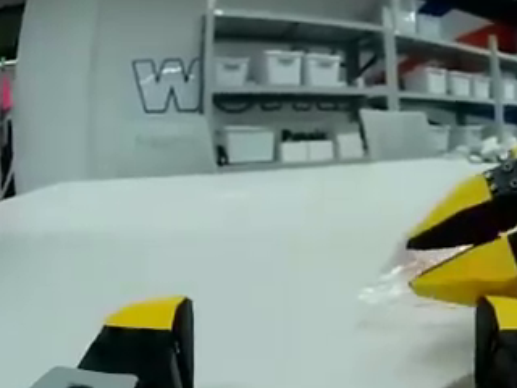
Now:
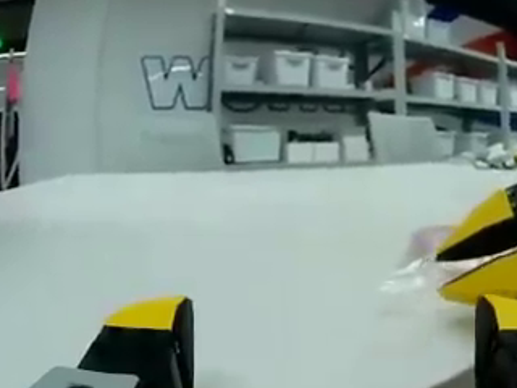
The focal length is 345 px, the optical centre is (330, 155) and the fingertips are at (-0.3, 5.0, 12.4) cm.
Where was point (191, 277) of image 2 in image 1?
[187, 280]
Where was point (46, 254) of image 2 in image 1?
[37, 266]
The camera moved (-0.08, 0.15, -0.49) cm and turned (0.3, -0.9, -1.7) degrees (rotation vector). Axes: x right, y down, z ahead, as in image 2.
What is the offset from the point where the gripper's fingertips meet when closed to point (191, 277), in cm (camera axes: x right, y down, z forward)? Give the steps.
Same point in image 1: (187, 280)
Lens distortion: too large to triangulate
Depth by eye ~ 21.1 cm
Right of the camera ~ -9.5 cm
Down from the camera ~ 8.3 cm
Offset = (right, down, depth) - fingertips = (-9.5, 8.3, 21.1) - (-0.3, 5.0, 12.4) = (-9.2, 3.3, 8.7) cm
Between the fingers? no
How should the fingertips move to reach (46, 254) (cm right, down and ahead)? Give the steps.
Same point in image 1: (37, 266)
Lens distortion: too large to triangulate
Depth by eye ~ 20.5 cm
Right of the camera ~ -23.8 cm
Down from the camera ~ 8.3 cm
Offset = (right, down, depth) - fingertips = (-23.8, 8.3, 20.5) - (-0.3, 5.0, 12.4) = (-23.5, 3.3, 8.1) cm
Between the fingers? no
